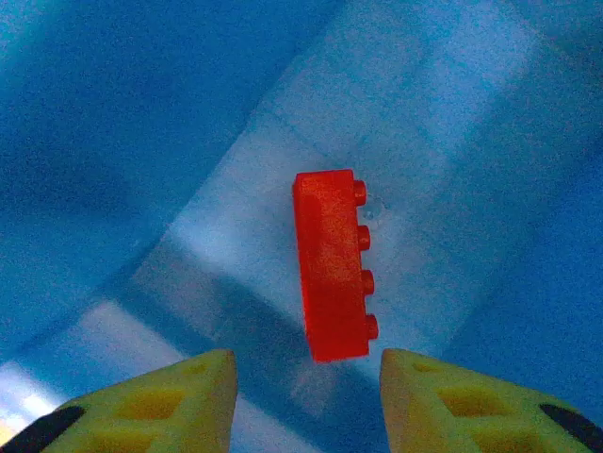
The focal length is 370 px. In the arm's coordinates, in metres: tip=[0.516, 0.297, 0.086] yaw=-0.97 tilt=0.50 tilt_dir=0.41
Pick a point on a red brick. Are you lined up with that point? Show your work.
Red brick: at (332, 267)
Where the gripper would land: (293, 318)
Gap right in the picture ≈ 0.011 m
Gap up in the picture ≈ 0.024 m
Picture right, in the arm's axes = (cos(yaw), sin(yaw)) = (cos(-0.97), sin(-0.97)) = (0.565, -0.825)
Picture up, in the arm's axes = (-sin(yaw), cos(yaw)) = (0.825, 0.565)
Move = gap right * picture right + gap up * picture up = 0.011 * (0.565, -0.825) + 0.024 * (0.825, 0.565) = (0.026, 0.004) m
Target = tip + move = (0.516, 0.297) + (0.026, 0.004) = (0.542, 0.301) m
Length of the move = sqrt(0.026^2 + 0.004^2) = 0.026 m
Lined up (within 0.02 m)? 0.026 >= 0.02, so no
